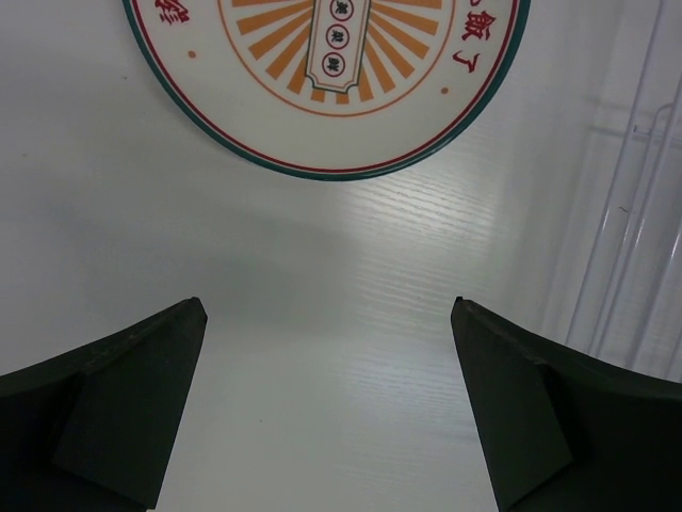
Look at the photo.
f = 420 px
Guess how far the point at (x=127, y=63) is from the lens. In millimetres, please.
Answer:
216 millimetres
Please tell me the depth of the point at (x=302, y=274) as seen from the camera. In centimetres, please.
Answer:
24.9 centimetres
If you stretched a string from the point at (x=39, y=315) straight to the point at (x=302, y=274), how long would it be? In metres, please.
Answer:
0.151 metres
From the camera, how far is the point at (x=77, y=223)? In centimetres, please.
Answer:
22.8 centimetres
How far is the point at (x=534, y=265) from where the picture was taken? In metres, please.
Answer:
0.265 metres
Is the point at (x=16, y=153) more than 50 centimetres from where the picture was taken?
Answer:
no
